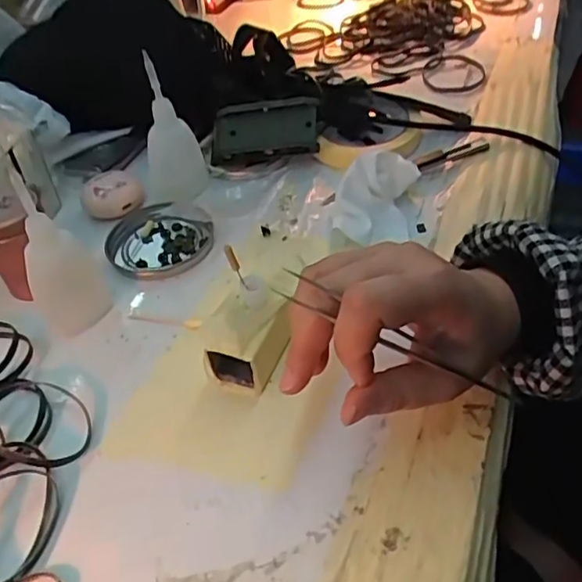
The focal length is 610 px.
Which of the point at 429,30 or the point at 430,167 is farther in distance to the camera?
the point at 429,30

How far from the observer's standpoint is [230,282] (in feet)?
1.355

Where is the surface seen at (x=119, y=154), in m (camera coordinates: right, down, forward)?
(-0.157, -0.125, 0.557)

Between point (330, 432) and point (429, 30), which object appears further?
point (429, 30)

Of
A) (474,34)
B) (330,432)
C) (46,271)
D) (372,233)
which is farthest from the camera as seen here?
(474,34)

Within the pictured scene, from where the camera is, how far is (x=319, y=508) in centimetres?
29.4

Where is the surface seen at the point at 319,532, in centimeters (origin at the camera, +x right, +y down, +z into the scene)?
(1.3, 11.4, 28.7)

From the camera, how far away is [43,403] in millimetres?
357

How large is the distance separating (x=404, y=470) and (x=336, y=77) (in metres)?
0.437

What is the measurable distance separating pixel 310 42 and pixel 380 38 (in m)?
0.085

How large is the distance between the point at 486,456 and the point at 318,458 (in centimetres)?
8.4

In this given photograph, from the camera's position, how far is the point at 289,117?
50.4 cm

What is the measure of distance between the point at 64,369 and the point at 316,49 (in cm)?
46.9

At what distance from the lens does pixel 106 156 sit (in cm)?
55.0

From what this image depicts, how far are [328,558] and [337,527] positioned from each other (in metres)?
0.015

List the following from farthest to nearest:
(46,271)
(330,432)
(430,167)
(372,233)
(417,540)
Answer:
(430,167) → (372,233) → (46,271) → (330,432) → (417,540)

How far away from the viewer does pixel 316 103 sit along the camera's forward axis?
49.3cm

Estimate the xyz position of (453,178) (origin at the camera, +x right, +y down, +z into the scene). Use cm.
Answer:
(12.6, -8.7, 47.3)

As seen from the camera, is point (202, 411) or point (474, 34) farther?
point (474, 34)

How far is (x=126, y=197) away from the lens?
484 mm

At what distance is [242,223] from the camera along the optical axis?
441 millimetres

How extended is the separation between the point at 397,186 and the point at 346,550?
264 millimetres

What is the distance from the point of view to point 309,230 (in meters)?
0.435
